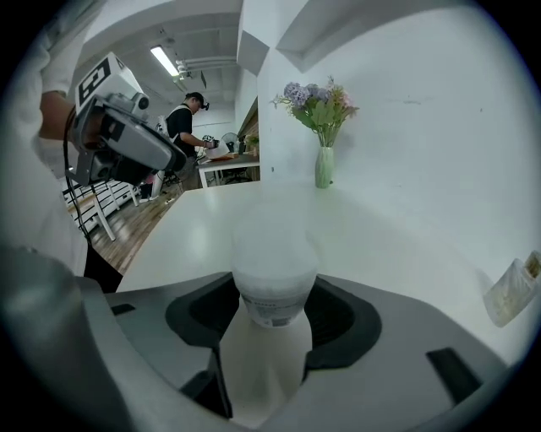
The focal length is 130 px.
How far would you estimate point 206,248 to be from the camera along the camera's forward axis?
0.179 m

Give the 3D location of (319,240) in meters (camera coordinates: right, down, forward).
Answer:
(0.076, 0.042, 0.194)

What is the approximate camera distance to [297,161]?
758 millimetres

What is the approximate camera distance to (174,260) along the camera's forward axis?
155 mm

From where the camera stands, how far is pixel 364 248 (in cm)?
16.9

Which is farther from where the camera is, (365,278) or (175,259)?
(175,259)

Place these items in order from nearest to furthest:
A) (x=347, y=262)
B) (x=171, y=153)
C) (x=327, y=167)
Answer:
1. (x=171, y=153)
2. (x=347, y=262)
3. (x=327, y=167)

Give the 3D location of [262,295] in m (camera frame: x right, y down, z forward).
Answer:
(-0.005, 0.044, 0.062)

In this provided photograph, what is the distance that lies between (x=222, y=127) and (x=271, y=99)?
5497mm

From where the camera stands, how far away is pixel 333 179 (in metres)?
0.499

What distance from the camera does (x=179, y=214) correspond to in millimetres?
268

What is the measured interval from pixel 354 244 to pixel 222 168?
141.8cm

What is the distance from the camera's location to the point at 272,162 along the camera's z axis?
74.1 centimetres

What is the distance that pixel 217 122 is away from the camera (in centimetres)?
447.9

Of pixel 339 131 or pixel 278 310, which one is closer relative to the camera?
pixel 278 310

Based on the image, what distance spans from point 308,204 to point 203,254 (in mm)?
245

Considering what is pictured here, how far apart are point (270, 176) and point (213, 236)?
650 millimetres
